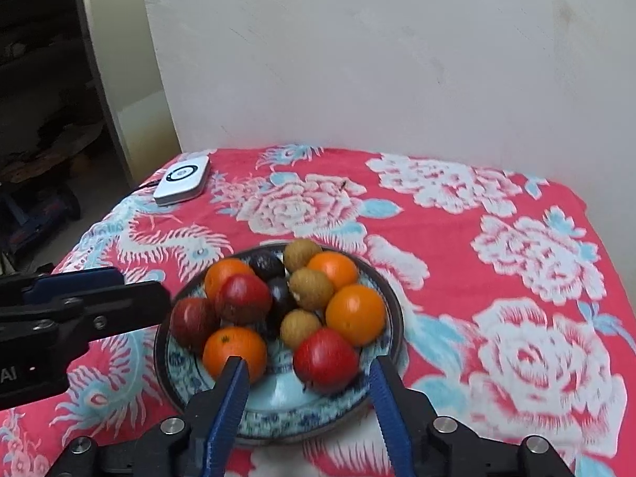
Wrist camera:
Find the true width of the red fruit @ column 326, row 362. Use mm. Just the number.
29
Which sits further from the lens, the tan fruit @ column 300, row 322 or the red fruit @ column 326, row 362?
tan fruit
What depth does the camera see the blue patterned plate at? Use mm. Just the number.
153
